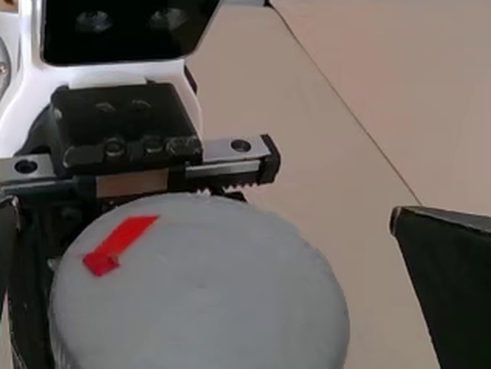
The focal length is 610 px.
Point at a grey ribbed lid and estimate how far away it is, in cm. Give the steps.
Pixel: (199, 321)
Edges: (48, 310), (345, 361)
Span in the image = √((345 - 48)² + (361 - 310)²) = 301 px
Actual span ≈ 4.5 cm
Depth = focal length × actual span / span in the image = 610 × 4.5 / 301 = 9.1 cm
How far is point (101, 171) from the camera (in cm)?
14.3
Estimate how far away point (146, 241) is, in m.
0.104
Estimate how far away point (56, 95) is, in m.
0.157
